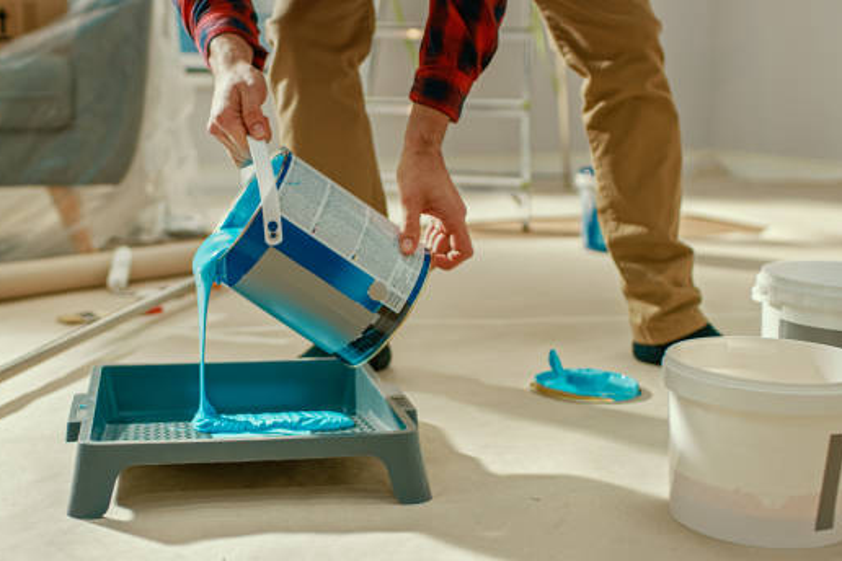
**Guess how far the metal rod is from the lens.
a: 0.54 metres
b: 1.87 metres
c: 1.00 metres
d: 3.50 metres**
b

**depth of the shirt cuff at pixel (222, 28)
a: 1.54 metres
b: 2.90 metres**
a

